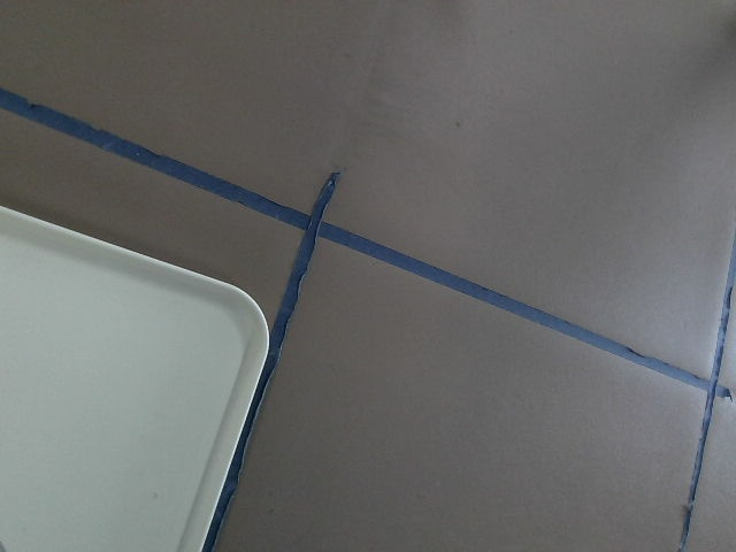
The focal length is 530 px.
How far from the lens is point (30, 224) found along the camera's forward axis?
274mm

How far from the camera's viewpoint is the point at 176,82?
1.023ft

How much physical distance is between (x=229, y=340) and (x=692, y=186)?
0.434m

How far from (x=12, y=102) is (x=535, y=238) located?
1.141 feet

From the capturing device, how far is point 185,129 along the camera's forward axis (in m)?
0.313

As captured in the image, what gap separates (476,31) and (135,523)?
15.57 inches

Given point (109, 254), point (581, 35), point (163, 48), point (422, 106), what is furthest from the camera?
point (581, 35)

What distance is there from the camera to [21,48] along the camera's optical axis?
11.05 inches

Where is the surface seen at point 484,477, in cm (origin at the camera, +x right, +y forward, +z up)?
(8.3, 38.5, -14.3)

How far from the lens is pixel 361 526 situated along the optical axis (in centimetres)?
34.5

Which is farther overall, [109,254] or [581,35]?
[581,35]

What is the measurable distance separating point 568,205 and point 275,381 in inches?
10.55

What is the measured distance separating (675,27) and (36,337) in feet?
1.860

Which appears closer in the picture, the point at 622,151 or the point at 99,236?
the point at 99,236

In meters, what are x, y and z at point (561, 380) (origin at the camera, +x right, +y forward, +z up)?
(0.150, 0.417, -0.079)

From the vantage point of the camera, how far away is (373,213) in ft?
1.176

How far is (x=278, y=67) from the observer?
337mm

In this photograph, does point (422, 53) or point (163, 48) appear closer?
point (163, 48)

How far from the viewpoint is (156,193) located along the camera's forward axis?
11.99 inches

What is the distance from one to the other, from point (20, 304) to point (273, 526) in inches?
7.43

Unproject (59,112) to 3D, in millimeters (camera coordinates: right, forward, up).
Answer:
(-166, 287, 90)

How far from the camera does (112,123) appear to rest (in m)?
0.297

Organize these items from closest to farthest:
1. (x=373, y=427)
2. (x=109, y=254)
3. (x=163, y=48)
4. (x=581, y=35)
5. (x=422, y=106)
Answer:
(x=109, y=254) < (x=163, y=48) < (x=373, y=427) < (x=422, y=106) < (x=581, y=35)
